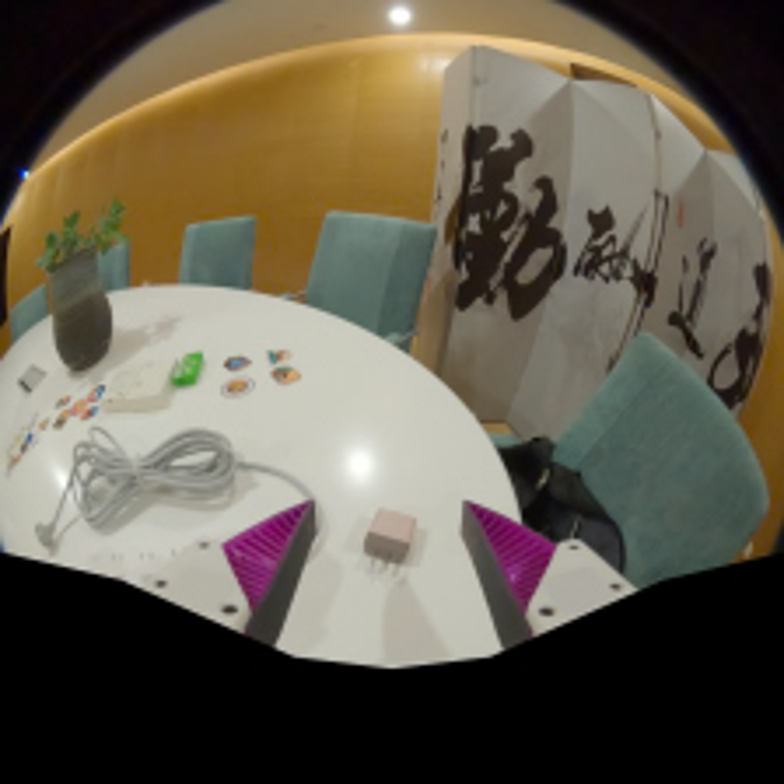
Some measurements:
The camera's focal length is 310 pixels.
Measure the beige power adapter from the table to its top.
Approximately 1.3 in
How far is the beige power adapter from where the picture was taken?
Approximately 9.9 in
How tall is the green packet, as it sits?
Approximately 0.9 in
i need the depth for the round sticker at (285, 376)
Approximately 19.4 in
